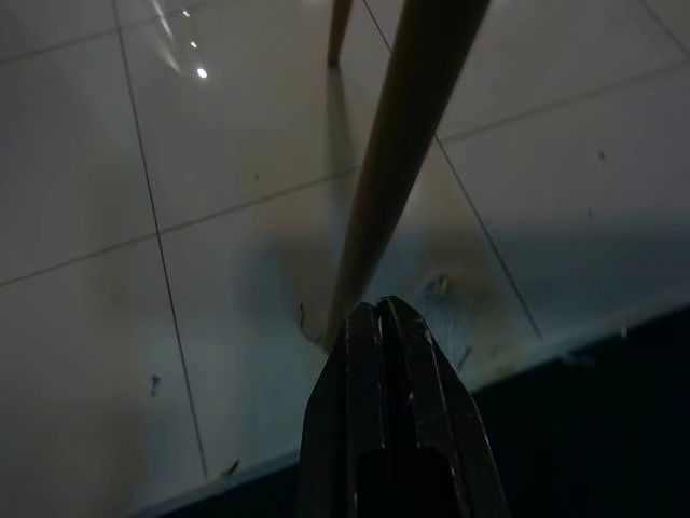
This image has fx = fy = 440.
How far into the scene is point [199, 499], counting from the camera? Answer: approximately 0.691m
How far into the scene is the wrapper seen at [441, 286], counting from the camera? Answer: approximately 0.818m
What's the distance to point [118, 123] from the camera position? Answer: approximately 0.969m
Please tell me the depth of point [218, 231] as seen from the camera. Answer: approximately 0.863m
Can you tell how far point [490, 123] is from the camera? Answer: approximately 0.940m
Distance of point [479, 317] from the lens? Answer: approximately 0.796m
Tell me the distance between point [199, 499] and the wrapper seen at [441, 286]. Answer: approximately 0.531m
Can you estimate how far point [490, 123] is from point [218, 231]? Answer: approximately 0.603m
